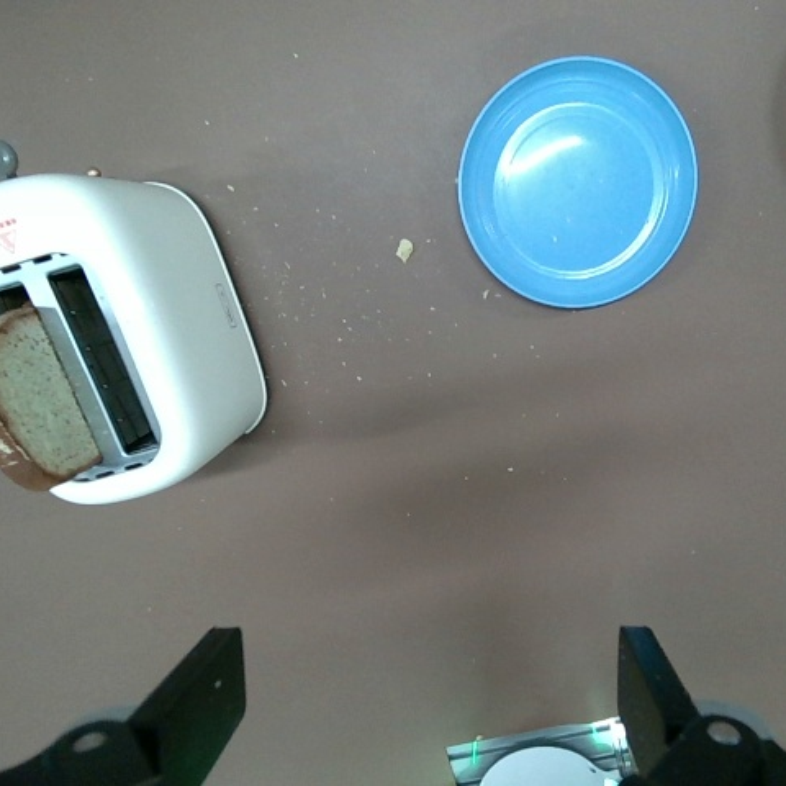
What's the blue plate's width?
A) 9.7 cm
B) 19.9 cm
B) 19.9 cm
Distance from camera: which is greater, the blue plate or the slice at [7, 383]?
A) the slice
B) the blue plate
B) the blue plate
